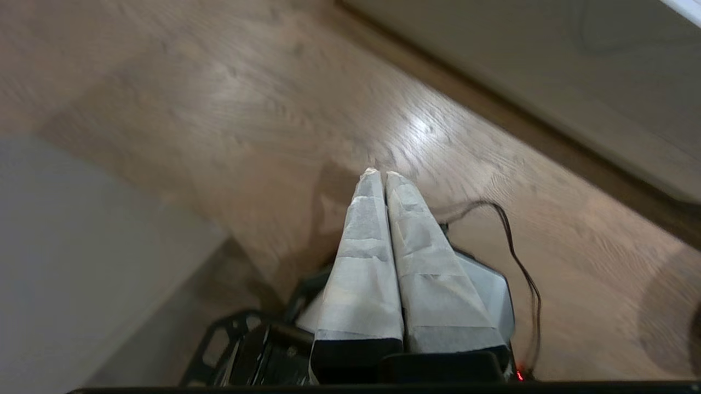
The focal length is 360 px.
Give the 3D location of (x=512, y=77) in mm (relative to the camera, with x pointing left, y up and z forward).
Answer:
(-338, 260, 734)

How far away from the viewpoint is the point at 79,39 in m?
0.915

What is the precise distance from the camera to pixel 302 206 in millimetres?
1011

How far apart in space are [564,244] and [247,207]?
95.3cm

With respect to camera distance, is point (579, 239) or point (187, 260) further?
point (579, 239)

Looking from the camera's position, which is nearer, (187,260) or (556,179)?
(187,260)

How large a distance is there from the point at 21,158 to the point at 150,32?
437mm

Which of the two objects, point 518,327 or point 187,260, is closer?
point 187,260

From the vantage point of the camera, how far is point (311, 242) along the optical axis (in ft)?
3.358

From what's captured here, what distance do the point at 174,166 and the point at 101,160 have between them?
193 mm

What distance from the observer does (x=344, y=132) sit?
3.243 ft

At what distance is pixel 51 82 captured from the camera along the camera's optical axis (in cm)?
92.6

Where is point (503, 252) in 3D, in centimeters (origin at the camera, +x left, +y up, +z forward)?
(-46.4, -14.9, 107.5)

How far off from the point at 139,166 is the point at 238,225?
0.308m

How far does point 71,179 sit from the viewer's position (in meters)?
0.857

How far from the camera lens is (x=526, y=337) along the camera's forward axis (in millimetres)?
1127

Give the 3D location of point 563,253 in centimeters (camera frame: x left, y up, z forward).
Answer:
(-65.9, -15.5, 108.8)

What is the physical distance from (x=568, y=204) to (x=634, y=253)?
281 millimetres

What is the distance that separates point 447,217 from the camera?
1044mm

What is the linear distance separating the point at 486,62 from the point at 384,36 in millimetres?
334

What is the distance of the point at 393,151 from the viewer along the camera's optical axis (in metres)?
1.005
